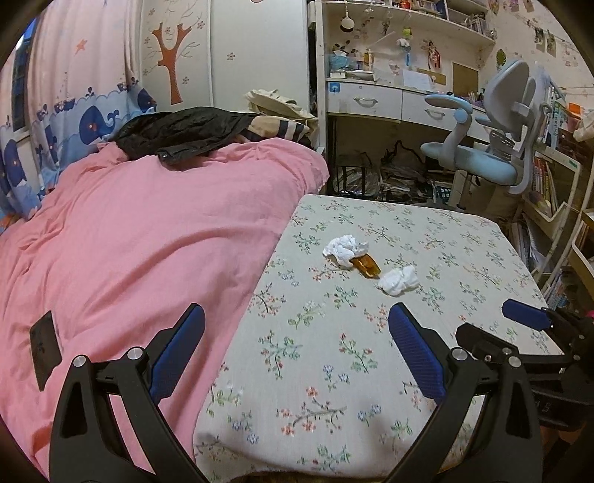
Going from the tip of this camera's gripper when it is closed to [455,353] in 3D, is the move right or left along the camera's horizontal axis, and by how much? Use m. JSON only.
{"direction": "right", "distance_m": 0.061}

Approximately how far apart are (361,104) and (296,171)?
2.570 feet

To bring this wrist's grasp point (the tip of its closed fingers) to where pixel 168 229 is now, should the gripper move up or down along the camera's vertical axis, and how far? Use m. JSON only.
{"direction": "up", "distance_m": 0.052}

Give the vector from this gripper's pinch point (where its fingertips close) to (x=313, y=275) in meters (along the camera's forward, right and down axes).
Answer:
(0.183, 0.026, 0.012)

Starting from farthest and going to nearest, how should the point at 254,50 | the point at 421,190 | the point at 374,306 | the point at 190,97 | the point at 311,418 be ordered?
1. the point at 421,190
2. the point at 190,97
3. the point at 254,50
4. the point at 374,306
5. the point at 311,418

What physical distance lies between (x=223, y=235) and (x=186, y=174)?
11.43 inches

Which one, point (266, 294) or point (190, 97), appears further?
point (190, 97)

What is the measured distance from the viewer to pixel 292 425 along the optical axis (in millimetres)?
150

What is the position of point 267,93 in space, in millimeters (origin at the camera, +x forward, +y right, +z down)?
(918, -133, -702)

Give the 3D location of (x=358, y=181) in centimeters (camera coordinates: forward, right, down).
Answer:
(149.6, 42.9, -41.0)

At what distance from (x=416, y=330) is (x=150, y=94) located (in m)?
1.819

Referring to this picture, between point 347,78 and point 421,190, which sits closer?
point 347,78

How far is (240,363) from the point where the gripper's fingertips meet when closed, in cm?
12.5

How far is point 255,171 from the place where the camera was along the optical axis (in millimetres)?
551

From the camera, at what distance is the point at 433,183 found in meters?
1.354

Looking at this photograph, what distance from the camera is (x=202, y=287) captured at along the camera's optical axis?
0.238 m

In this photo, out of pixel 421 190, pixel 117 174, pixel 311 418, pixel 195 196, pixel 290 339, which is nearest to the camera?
pixel 311 418

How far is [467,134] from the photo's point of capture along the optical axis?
955 millimetres

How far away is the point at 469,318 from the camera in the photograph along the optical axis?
0.229 metres

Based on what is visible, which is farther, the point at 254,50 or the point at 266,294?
the point at 254,50

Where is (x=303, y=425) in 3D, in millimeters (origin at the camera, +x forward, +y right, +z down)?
(150, 7, 157)

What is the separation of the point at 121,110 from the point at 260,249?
1.397 metres

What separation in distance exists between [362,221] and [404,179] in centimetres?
128.0

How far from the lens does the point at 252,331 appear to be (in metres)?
0.235

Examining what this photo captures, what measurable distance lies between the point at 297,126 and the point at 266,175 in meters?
0.383

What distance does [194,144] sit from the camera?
2.032 feet

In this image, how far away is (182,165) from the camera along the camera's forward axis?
550 mm
